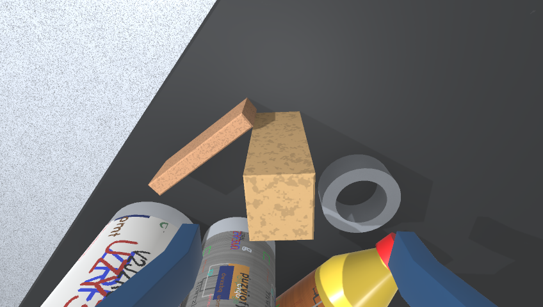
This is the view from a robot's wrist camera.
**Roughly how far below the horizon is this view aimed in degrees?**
64°.

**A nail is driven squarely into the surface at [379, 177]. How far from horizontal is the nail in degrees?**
90°.

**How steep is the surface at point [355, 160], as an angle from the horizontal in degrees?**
90°.

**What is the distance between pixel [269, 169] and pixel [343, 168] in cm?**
8 centimeters.

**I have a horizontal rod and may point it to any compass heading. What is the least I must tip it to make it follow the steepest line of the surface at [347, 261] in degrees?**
83°.

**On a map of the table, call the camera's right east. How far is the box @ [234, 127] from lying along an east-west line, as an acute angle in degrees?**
38°.

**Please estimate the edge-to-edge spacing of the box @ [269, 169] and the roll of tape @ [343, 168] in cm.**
2 centimeters.

